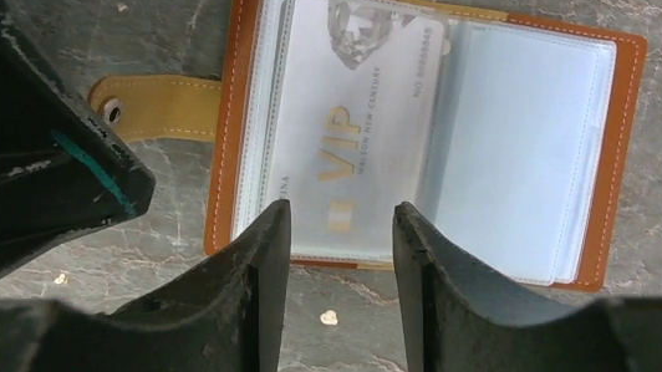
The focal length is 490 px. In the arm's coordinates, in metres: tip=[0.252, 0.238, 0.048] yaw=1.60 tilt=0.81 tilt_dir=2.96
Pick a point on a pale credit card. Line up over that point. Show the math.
Pale credit card: pixel (350, 131)
Where the gripper would land: (326, 198)
Gap right in the picture ~ 0.009 m
Gap up in the picture ~ 0.024 m
Picture right, in the arm's axes = (cos(yaw), sin(yaw)) = (cos(1.60), sin(1.60)) = (-0.029, 1.000)
Picture up, in the arm's axes = (-sin(yaw), cos(yaw)) = (-1.000, -0.029)
Move = gap right * picture right + gap up * picture up = 0.009 * (-0.029, 1.000) + 0.024 * (-1.000, -0.029) = (-0.024, 0.008) m
New position = tip + move = (0.252, 0.238) + (-0.024, 0.008) = (0.228, 0.246) m
Distance to move = sqrt((-0.024)**2 + 0.008**2) = 0.025 m
Lined up before the move (within 0.02 m)? 0.025 >= 0.02, so no
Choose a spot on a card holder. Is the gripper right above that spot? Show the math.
Card holder: pixel (227, 117)
Where the gripper would land: (326, 198)
Gap right in the picture ~ -0.034 m
Gap up in the picture ~ 0.029 m
Picture right, in the arm's axes = (cos(yaw), sin(yaw)) = (cos(1.60), sin(1.60)) = (-0.029, 1.000)
Picture up, in the arm's axes = (-sin(yaw), cos(yaw)) = (-1.000, -0.029)
Move = gap right * picture right + gap up * picture up = -0.034 * (-0.029, 1.000) + 0.029 * (-1.000, -0.029) = (-0.028, -0.035) m
New position = tip + move = (0.252, 0.238) + (-0.028, -0.035) = (0.224, 0.203) m
Distance to move = sqrt((-0.028)**2 + (-0.035)**2) = 0.045 m
Lined up (within 0.02 m)? 0.045 >= 0.02, so no
